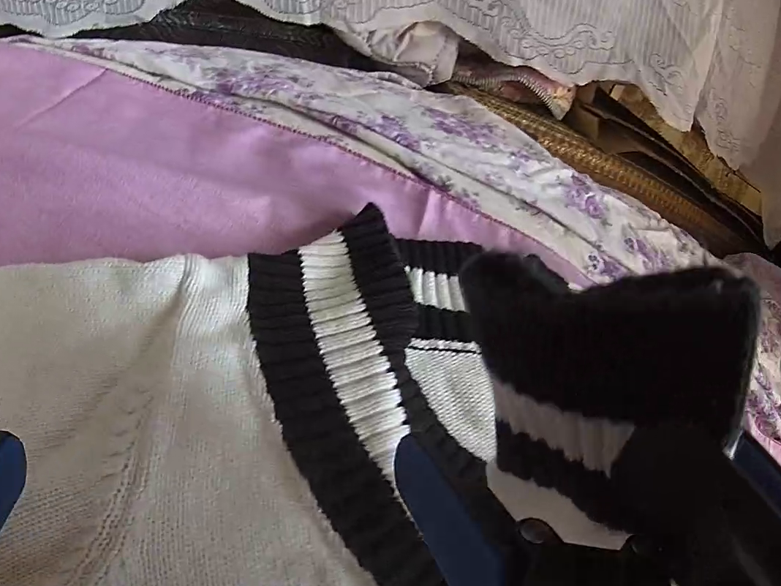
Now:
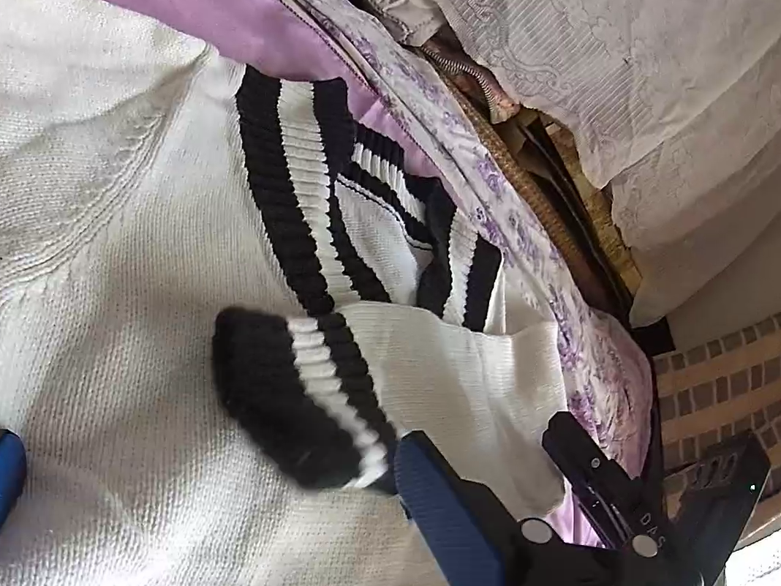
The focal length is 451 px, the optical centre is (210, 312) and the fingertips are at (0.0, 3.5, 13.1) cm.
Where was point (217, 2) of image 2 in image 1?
[198, 173]
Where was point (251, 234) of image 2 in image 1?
[299, 519]
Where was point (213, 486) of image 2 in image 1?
out of view
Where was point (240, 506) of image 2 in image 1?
out of view
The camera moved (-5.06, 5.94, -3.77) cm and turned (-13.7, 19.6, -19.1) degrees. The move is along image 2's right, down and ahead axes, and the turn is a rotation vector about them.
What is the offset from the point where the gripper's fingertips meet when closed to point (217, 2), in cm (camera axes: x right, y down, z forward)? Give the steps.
Same point in image 1: (198, 173)
Lens distortion: significant, but it mostly cancels in the depth
Without the rotation = (198, 173) rotated by (13.7, -19.6, 19.1) degrees = (104, 8)
Shift in x = 104 − 217 = -113 px
Pixels from centre = 104 − 210 = -106 px
Depth = (focal length × move right − pixels from centre × move ahead) / shift = (451 × (-5.06) − (-106) × (-3.77)) / (-113) = (-2282.06 − 399.62) / (-113) = -2681.68 / (-113) = 23.7 cm
Right of the camera ≈ 0.5 cm
Down from the camera ≈ -19.6 cm
From the fingertips = (right, down, depth) − fingertips = (0.5, -19.6, 23.7) − (0.0, 3.5, 13.1) = (0.5, -23.1, 10.6) cm
Would the fingertips close on that exact spot? no
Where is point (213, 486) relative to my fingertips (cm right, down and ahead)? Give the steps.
Same point in image 1: out of view, so can't triangulate
Depth by eye ≈ 11.9 cm
Right of the camera ≈ 0.1 cm
Down from the camera ≈ 4.9 cm
From the fingertips = (right, down, depth) − fingertips = (0.1, 4.9, 11.9) − (0.0, 3.5, 13.1) = (0.1, 1.4, -1.2) cm
Would the fingertips close on that exact spot? maybe
